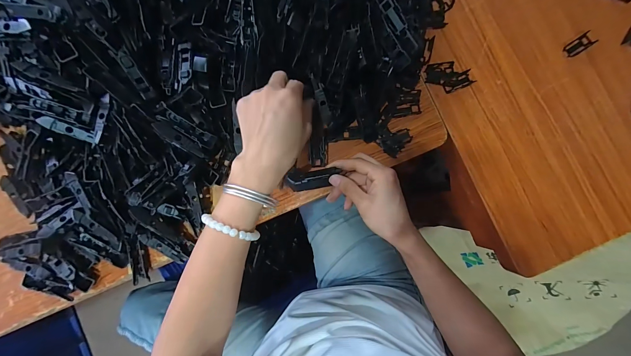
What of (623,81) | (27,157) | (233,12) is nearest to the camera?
(233,12)

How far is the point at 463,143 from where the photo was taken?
0.36 metres

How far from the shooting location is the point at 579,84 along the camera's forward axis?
1.194 feet

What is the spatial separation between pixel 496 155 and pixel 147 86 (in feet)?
1.47

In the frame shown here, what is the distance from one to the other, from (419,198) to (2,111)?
0.83 m

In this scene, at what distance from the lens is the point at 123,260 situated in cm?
34.0

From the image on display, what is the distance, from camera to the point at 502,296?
2.173ft

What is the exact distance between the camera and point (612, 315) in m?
0.56

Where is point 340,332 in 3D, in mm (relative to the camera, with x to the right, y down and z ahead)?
(28, 172, 297)

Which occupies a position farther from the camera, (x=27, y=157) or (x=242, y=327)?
(x=242, y=327)

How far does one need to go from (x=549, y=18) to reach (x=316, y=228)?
474 mm

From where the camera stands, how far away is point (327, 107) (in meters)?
0.34

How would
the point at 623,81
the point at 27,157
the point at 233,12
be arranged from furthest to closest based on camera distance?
the point at 623,81 > the point at 27,157 > the point at 233,12

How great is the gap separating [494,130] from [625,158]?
17.4 centimetres

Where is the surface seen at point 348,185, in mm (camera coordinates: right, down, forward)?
(39, 9, 318)

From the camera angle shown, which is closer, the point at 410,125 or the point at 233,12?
the point at 233,12

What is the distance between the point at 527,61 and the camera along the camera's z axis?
0.37 meters

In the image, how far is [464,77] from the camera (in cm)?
36.6

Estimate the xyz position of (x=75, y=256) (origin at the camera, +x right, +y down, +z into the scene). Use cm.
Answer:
(-30.5, 9.9, 33.8)

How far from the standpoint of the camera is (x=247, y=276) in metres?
0.73

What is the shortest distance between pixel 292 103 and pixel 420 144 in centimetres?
19.3

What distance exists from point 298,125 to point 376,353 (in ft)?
0.78

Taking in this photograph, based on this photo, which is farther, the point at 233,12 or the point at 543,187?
the point at 543,187
